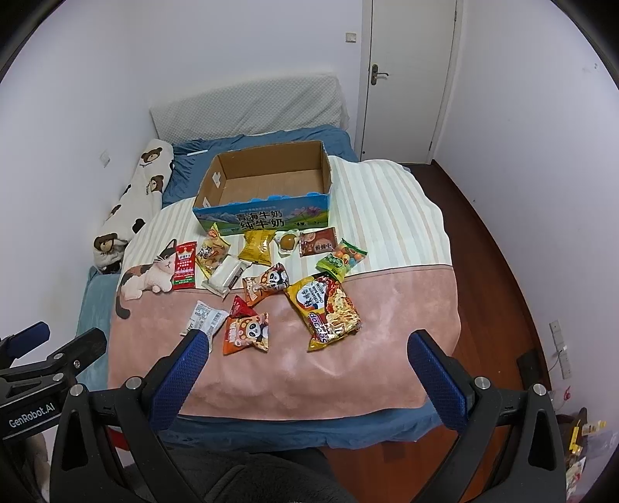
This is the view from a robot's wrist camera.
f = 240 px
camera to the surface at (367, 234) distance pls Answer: About 57.6 centimetres.
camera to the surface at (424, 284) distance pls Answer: About 50.6 centimetres.
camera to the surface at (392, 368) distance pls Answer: About 43.9 centimetres.
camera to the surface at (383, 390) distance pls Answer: About 42.1 centimetres.
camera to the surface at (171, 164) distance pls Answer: About 149.1 centimetres.
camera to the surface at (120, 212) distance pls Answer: About 109.0 centimetres.
